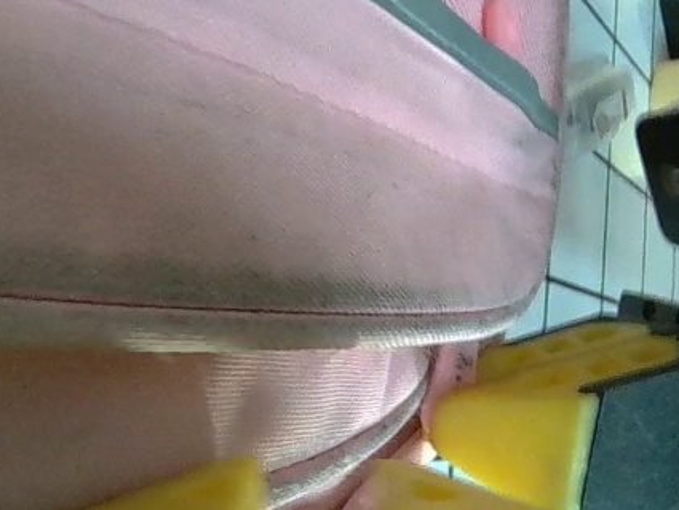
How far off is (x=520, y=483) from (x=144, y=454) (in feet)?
0.323

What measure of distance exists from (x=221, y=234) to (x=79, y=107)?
2.7cm

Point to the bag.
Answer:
(195, 192)

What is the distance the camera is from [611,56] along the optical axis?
0.494 metres

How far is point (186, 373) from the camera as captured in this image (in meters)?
0.095

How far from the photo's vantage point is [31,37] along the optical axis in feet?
0.242

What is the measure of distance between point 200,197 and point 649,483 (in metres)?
0.124

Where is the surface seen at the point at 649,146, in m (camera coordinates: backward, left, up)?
(-0.196, -0.094, 0.033)

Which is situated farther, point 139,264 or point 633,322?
point 633,322

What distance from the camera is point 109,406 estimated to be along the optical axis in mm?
85

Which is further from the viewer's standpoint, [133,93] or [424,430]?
[424,430]

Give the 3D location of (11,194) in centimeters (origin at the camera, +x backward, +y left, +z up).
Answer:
(-7.2, 3.8, 0.7)

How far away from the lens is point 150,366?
9.1 cm

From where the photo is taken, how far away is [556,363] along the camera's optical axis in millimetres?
167

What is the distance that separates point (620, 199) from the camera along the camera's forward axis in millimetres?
509

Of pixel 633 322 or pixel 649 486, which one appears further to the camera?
pixel 633 322

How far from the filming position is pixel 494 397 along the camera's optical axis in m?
0.157
